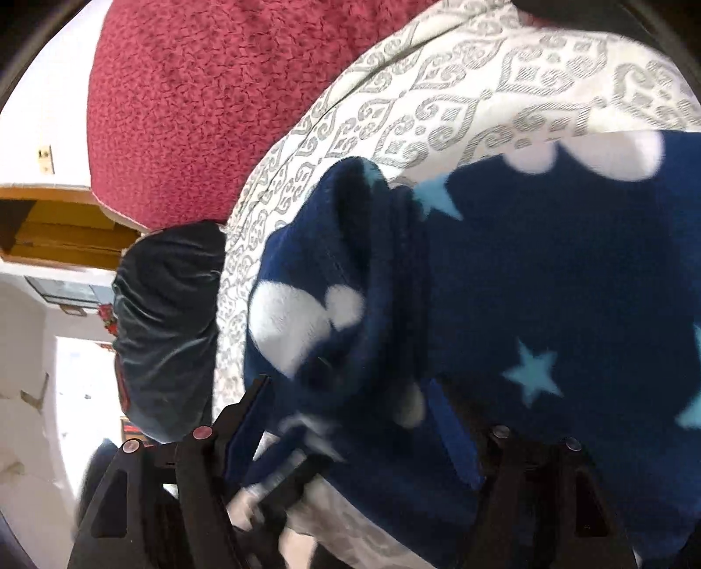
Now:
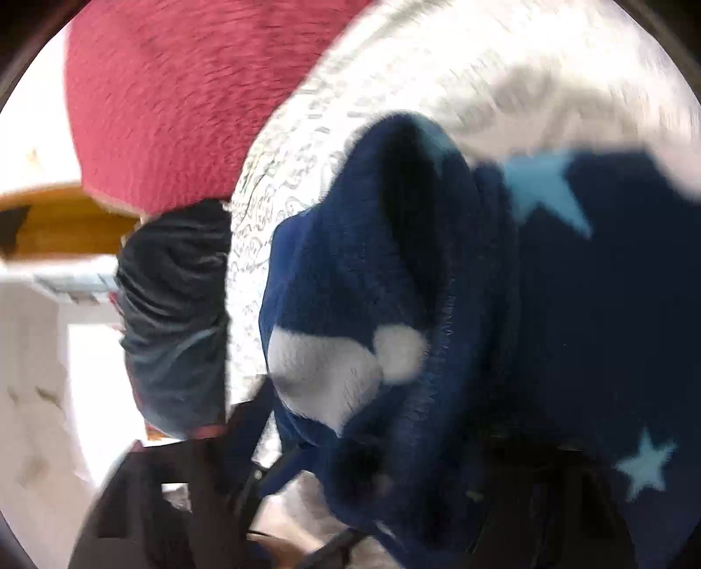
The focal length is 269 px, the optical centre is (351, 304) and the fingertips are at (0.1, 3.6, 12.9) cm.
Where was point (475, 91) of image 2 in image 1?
[417, 136]
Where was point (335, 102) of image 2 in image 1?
[318, 143]
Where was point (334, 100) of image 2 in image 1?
[317, 141]
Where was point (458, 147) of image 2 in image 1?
[387, 178]
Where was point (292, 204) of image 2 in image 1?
[281, 226]
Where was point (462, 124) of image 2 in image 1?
[403, 160]
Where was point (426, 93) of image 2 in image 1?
[383, 138]
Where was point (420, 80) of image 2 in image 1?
[381, 128]
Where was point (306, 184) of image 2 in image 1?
[293, 209]
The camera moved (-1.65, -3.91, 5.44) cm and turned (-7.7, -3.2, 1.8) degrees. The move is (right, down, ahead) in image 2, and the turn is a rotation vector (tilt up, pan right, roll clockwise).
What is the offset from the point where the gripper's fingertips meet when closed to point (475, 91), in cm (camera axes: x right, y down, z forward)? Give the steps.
Same point in image 1: (417, 136)
Lens distortion: too large to triangulate
Depth ≈ 11.0 cm
Right of the camera ≈ 7.5 cm
Down from the camera ≈ -12.9 cm
From the fingertips = (right, down, depth) - fingertips = (7.5, -12.9, 11.0) - (0.1, 3.6, 12.9) = (7.4, -16.5, -1.9) cm
Is that point where the fingertips would close? no
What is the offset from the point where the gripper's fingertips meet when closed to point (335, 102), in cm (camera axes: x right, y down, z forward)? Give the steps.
Same point in image 1: (318, 143)
Lens distortion: too large to triangulate
Depth ≈ 21.8 cm
Right of the camera ≈ -1.7 cm
Down from the camera ≈ -20.8 cm
From the fingertips = (right, down, depth) - fingertips = (-1.7, -20.8, 21.8) - (0.1, 3.6, 12.9) = (-1.8, -24.4, 8.9) cm
Is that point where the fingertips would close? no
